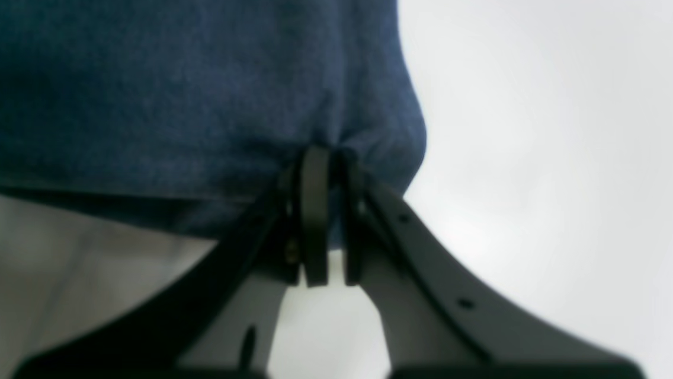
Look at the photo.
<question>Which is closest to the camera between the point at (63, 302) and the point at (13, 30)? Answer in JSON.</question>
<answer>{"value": "point at (13, 30)"}</answer>
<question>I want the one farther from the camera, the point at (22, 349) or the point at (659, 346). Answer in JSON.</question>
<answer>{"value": "point at (659, 346)"}</answer>
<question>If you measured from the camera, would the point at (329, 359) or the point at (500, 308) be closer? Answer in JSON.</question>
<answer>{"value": "point at (500, 308)"}</answer>
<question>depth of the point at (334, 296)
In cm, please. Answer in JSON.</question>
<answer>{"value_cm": 16.8}</answer>
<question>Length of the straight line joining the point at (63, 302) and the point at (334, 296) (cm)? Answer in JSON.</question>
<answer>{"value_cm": 12.6}</answer>
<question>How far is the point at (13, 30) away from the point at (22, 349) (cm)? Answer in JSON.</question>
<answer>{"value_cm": 13.7}</answer>
